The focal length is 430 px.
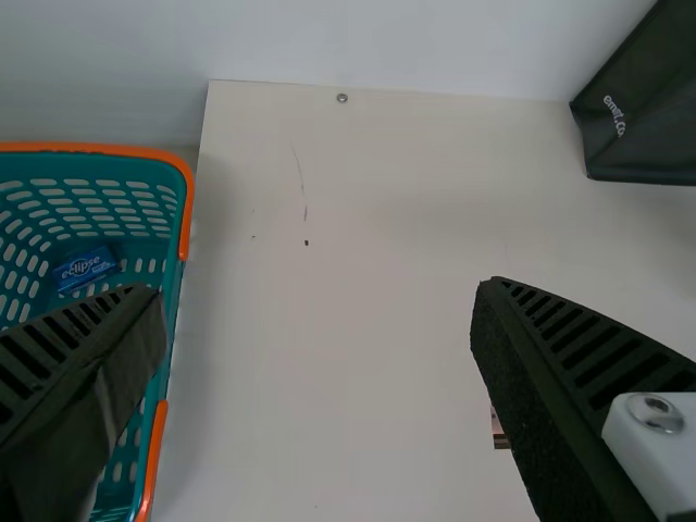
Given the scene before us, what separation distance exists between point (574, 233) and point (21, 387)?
0.562 m

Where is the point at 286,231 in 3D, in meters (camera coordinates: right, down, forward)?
(-0.069, -0.026, 0.474)

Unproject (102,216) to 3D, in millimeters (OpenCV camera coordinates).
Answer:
(-310, -47, 533)

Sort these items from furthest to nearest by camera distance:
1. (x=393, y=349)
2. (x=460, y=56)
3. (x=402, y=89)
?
(x=402, y=89) > (x=460, y=56) > (x=393, y=349)

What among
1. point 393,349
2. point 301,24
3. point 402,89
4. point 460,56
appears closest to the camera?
point 393,349

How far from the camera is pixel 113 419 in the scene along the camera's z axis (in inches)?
3.42

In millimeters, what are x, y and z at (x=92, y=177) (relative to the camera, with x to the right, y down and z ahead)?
(-283, -85, 466)

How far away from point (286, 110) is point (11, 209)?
0.339 meters

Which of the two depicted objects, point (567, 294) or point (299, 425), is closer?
point (299, 425)

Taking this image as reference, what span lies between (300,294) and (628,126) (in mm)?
464

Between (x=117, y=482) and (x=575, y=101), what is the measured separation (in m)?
0.786

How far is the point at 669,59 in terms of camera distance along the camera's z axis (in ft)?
1.554

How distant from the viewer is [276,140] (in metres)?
0.519

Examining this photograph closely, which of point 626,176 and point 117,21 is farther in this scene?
point 626,176

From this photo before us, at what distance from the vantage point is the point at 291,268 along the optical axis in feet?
1.502

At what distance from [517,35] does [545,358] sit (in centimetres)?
55.1

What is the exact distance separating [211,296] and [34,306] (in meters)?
0.271

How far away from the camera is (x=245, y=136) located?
0.516m

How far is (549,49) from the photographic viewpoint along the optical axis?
543 mm

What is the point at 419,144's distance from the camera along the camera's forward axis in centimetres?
54.7

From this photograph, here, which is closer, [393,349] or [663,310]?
[393,349]

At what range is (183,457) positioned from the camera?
1.235ft

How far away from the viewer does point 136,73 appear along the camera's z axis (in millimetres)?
524
